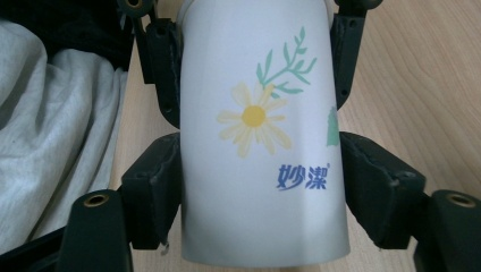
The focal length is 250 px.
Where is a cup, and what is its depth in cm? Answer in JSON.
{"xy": [261, 147], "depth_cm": 6.7}
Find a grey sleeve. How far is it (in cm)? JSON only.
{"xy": [51, 130], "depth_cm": 16.6}
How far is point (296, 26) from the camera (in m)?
0.070
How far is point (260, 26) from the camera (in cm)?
6.9
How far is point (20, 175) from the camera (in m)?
0.139
